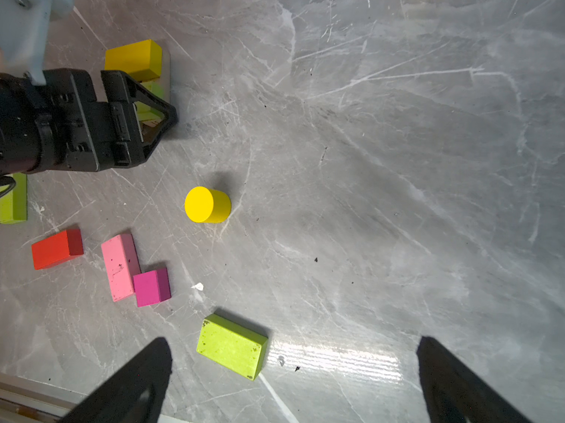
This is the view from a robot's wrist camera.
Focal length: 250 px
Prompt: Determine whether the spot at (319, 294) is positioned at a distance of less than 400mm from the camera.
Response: yes

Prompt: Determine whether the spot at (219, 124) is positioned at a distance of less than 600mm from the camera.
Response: yes

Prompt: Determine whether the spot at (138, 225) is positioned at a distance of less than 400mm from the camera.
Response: yes

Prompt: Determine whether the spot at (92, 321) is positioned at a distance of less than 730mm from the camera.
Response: yes

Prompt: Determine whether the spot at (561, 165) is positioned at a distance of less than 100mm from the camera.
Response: no

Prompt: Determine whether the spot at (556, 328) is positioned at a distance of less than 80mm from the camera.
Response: no

